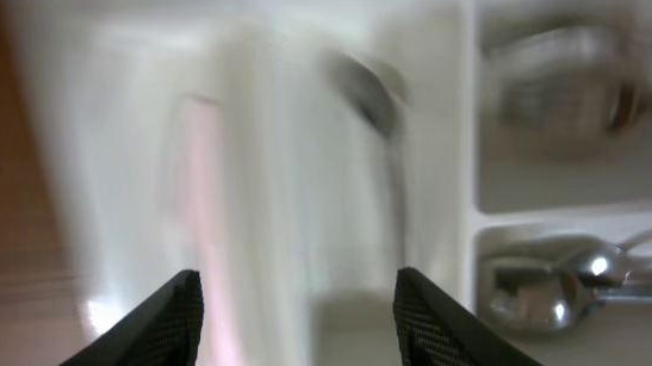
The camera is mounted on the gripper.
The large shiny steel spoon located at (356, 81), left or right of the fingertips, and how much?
right: 3.0 cm
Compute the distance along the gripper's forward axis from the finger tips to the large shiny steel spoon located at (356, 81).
12.7 cm
